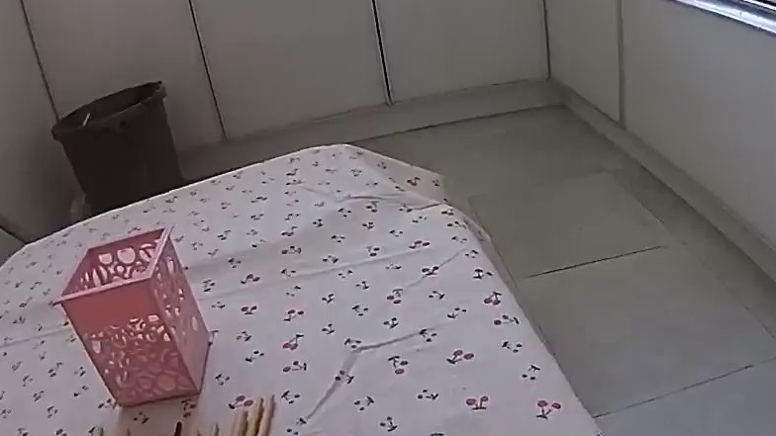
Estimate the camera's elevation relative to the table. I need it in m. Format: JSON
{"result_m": 0.272}

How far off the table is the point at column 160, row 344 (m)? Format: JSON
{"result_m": 0.047}

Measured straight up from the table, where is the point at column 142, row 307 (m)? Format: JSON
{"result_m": 0.078}

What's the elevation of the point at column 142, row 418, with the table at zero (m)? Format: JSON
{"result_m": 0.000}

